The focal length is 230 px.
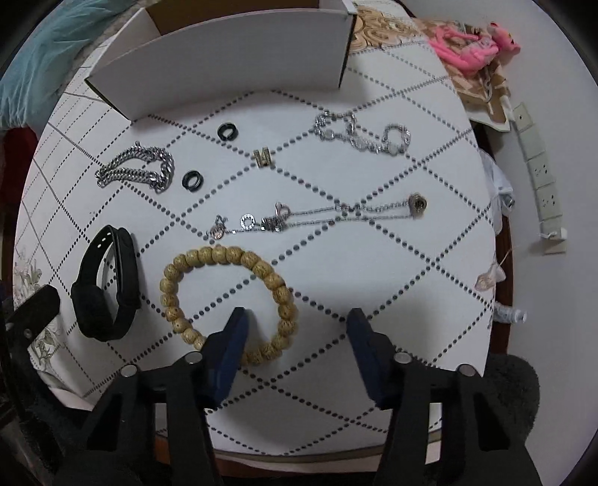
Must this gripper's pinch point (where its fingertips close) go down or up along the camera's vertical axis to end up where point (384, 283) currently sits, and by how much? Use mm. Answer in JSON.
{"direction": "up", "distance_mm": 19}

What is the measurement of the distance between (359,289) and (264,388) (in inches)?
3.27

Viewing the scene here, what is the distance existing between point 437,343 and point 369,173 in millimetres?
120

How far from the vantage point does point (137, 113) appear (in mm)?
131

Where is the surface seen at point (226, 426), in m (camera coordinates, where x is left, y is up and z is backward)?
(0.049, -0.118, -0.119)

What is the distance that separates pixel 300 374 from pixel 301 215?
0.306 feet

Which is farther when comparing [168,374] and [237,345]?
[237,345]

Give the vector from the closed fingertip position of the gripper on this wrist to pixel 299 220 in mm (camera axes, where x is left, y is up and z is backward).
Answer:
(0, 56, -1)

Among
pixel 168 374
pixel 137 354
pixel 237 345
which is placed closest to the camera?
pixel 168 374

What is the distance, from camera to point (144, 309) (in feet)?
0.413

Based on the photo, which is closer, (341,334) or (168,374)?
(168,374)

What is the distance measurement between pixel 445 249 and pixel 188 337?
0.172 metres

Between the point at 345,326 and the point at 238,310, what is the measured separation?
61mm

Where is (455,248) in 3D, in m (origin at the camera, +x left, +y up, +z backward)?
(-0.106, 0.004, -0.129)

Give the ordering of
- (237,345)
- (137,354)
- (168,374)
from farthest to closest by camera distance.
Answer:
(137,354)
(237,345)
(168,374)

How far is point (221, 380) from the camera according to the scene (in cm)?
7.0

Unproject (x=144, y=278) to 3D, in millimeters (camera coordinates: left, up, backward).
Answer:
(101, -16, -128)

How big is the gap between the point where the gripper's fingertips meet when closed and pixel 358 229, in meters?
0.061

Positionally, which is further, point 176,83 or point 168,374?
point 176,83

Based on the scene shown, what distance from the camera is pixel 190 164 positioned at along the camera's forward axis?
5.27 inches

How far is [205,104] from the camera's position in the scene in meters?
0.138

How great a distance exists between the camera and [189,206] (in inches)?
5.18

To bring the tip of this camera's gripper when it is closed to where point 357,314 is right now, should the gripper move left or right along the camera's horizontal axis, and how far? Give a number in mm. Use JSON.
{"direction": "right", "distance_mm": 29}

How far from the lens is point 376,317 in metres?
0.126

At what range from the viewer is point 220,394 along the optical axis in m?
0.067

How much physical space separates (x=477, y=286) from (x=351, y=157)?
0.127m

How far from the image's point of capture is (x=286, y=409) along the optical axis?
121 mm
